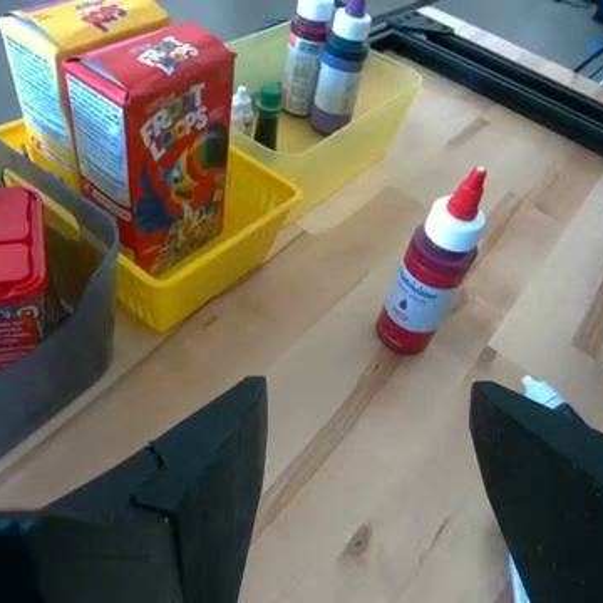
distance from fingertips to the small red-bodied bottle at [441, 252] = 171 millimeters
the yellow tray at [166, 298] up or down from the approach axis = down
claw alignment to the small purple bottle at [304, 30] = left by 25 millimeters / up by 113 millimeters
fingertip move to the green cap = left by 46 millimeters / up by 62 millimeters / forward by 297 millimeters
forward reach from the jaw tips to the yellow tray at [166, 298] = 155 millimeters
